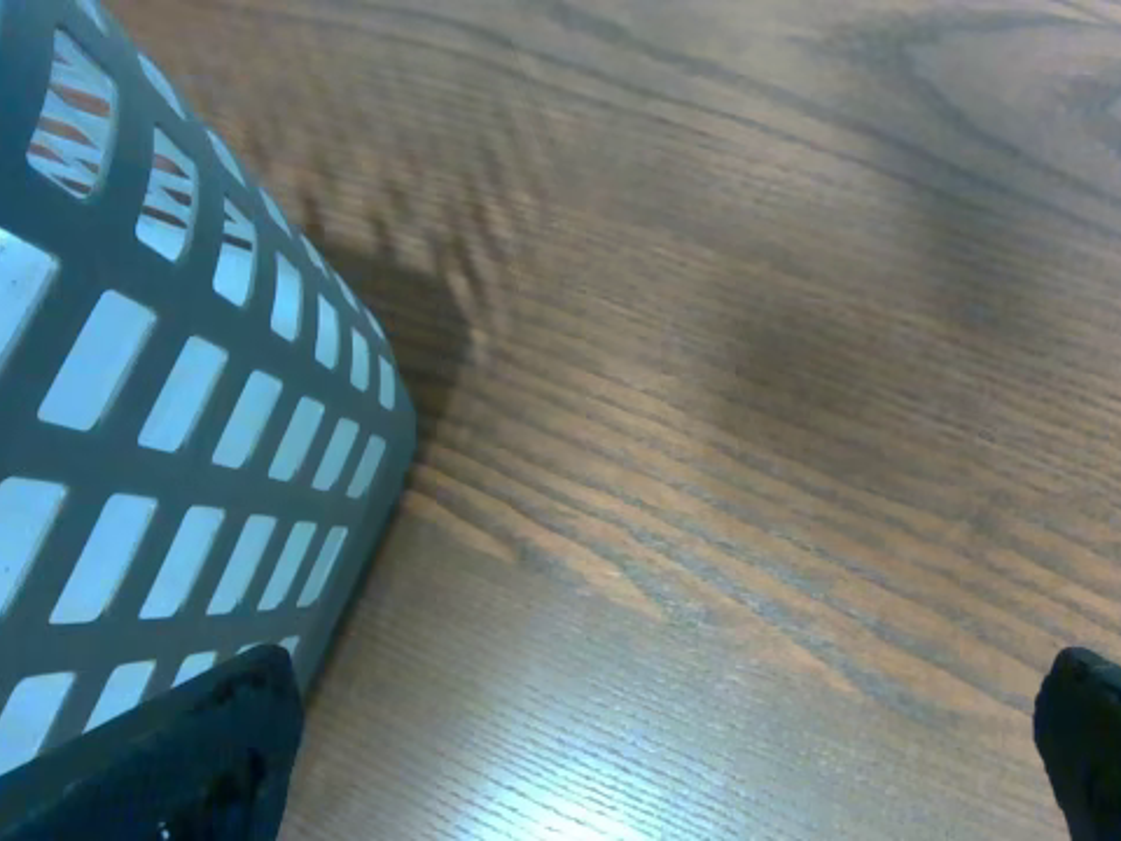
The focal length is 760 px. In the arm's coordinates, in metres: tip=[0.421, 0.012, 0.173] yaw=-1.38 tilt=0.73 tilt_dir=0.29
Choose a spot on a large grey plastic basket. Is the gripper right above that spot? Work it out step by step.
Large grey plastic basket: at (164, 424)
Where the gripper would land: (705, 652)
Error right in the image: about -0.103 m
Error up in the image: about 0.045 m
Image right, in the arm's axes = (cos(yaw), sin(yaw)) = (cos(-1.38), sin(-1.38)) = (0.190, -0.982)
Image up, in the arm's axes = (-sin(yaw), cos(yaw)) = (0.982, 0.190)
Move = error right * image right + error up * image up = -0.103 * (0.190, -0.982) + 0.045 * (0.982, 0.190) = (0.025, 0.110) m
Target = tip + move = (0.421, 0.012) + (0.025, 0.110) = (0.446, 0.122) m
Length of the move = sqrt(0.025^2 + 0.110^2) = 0.113 m
Lined up (within 0.02 m)? 0.113 >= 0.02, so no
